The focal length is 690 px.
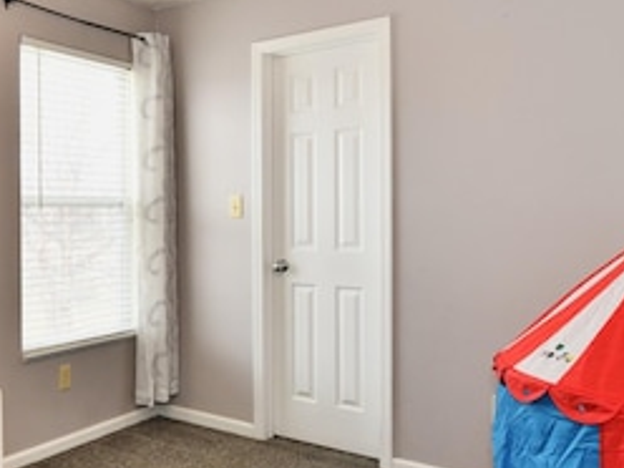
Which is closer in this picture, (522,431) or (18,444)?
(522,431)

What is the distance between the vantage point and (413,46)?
359cm

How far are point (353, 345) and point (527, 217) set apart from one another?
1116mm

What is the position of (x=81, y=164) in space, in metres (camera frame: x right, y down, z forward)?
(-1.29, -0.39, 3.68)

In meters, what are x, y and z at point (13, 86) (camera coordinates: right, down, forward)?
(-1.50, -0.74, 3.23)

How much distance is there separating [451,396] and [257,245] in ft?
4.17

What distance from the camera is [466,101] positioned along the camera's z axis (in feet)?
11.5

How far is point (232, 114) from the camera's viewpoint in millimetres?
4071

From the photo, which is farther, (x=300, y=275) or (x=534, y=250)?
(x=300, y=275)

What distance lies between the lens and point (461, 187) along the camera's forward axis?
3519 mm

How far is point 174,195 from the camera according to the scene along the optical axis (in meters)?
4.16

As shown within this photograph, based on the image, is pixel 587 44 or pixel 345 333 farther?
pixel 345 333

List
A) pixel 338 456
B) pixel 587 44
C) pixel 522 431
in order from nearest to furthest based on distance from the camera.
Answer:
1. pixel 522 431
2. pixel 587 44
3. pixel 338 456

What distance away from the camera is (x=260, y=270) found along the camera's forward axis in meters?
3.99

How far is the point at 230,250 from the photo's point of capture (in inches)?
161

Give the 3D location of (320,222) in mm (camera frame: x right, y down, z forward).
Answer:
(13, -63, 3968)

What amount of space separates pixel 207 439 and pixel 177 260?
3.56 ft

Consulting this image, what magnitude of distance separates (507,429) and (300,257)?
1.81 m

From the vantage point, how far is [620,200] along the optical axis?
323 cm

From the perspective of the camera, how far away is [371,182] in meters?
3.82

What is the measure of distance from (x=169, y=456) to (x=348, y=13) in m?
2.53

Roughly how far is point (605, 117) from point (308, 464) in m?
2.14

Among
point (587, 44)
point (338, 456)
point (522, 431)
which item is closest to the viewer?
point (522, 431)
